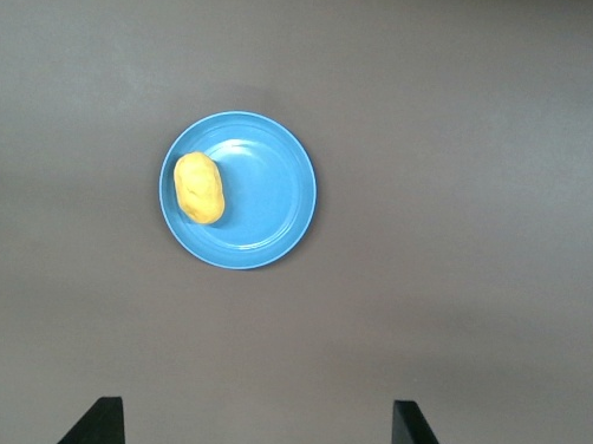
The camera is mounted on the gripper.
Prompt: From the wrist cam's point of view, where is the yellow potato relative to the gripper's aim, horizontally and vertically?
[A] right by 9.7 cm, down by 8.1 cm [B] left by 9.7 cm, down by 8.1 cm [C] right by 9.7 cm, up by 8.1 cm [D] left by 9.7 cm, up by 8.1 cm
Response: D

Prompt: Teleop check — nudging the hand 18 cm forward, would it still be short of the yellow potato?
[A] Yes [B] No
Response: A

